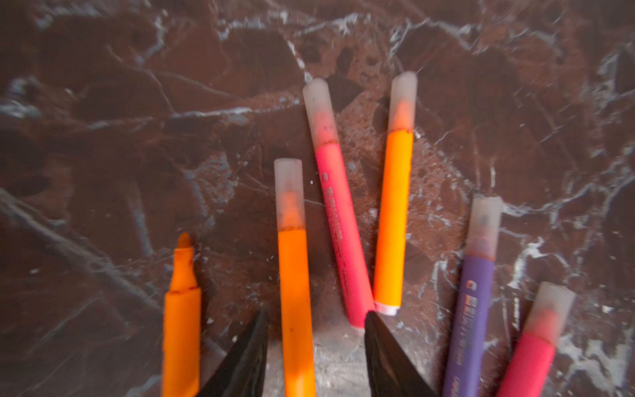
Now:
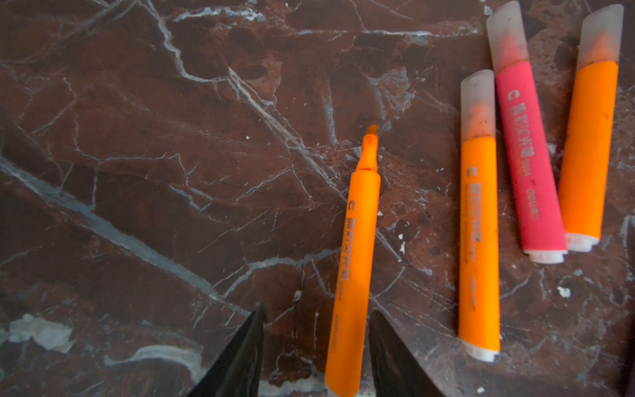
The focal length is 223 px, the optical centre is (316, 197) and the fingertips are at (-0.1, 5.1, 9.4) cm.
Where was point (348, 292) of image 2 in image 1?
out of view
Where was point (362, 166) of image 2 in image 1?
[172, 288]
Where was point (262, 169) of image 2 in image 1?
[59, 305]
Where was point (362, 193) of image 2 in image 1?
[173, 321]
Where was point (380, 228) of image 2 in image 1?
[211, 336]
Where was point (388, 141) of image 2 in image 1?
[212, 239]
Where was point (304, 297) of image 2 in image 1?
out of view
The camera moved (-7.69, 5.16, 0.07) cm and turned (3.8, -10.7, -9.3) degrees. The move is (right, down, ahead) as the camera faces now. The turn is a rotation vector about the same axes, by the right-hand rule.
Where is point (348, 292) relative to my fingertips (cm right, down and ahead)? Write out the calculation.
In image 1: out of view, so can't triangulate
Estimated depth ≈ 10.1 cm
Right of the camera ≈ 1.4 cm
Down from the camera ≈ 4.0 cm
Offset = (right, down, depth) - fingertips = (1.4, 4.0, 10.1) - (-0.1, 5.1, 9.4) = (1.5, -1.1, 0.7) cm
If I closed now, would that point be between the fingertips? maybe
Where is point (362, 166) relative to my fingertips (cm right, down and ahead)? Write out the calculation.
In image 1: (172, 288)
Lens distortion: small
With the camera's turn undone = (172, 288) rotated by (-3.8, 10.7, 9.3) degrees = (210, 276)
Parallax in x = 210 - 362 = -152 px
Pixels from centre = 210 - 316 = -106 px
Depth = (focal length · move right - pixels from centre · move ahead) / parallax = (223 · (-7.69) - (-106) · 0.07) / (-152) = (-1714.87 - (-7.42)) / (-152) = -1707.45 / (-152) = 11.2 cm
Right of the camera ≈ 2.3 cm
Down from the camera ≈ -1.4 cm
Offset = (right, down, depth) - fingertips = (2.3, -1.4, 11.2) - (-0.1, 5.1, 9.4) = (2.4, -6.5, 1.8) cm
If I closed now, would that point be between the fingertips? no
